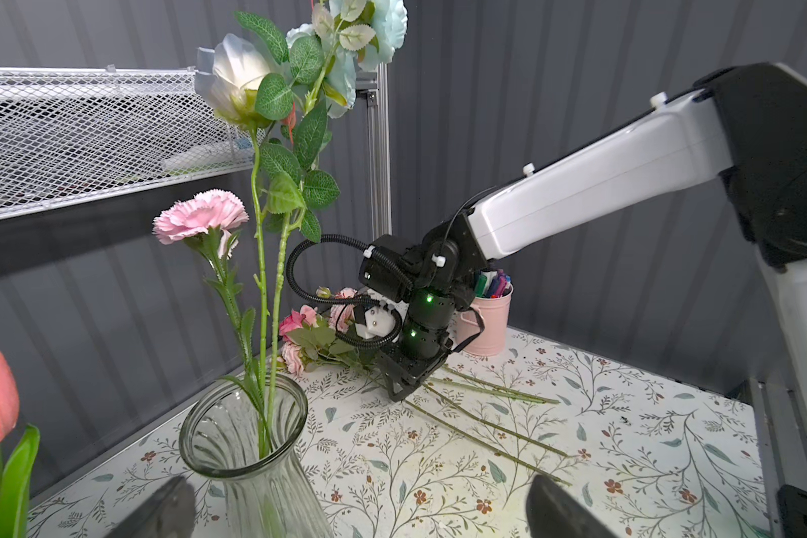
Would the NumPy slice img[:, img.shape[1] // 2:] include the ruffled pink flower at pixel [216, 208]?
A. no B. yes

A

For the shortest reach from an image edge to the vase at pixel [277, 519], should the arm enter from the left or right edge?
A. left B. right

A

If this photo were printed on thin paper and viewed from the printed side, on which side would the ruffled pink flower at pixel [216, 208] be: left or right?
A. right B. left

B

